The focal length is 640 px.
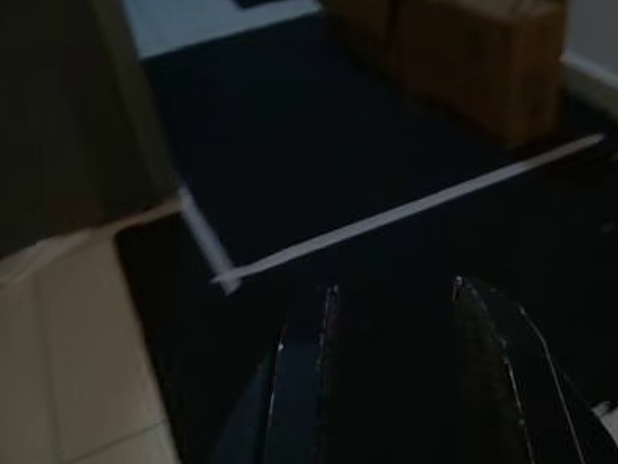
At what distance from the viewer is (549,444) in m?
0.071

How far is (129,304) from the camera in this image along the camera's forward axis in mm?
1206

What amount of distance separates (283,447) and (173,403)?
3.324 feet

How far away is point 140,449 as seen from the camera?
3.204ft

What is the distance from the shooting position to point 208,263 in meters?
1.265

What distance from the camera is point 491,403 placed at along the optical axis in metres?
0.081

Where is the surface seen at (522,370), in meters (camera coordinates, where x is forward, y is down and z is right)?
(0.079, 0.017, 0.027)

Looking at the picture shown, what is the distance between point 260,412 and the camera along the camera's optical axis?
0.079 metres

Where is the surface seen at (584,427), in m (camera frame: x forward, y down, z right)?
(0.074, 0.023, 0.033)

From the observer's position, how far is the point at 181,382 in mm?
1058

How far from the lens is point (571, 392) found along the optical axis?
0.257ft

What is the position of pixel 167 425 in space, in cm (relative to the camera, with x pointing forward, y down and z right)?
(100.3, 30.0, -21.9)

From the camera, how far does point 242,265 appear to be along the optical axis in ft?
4.090
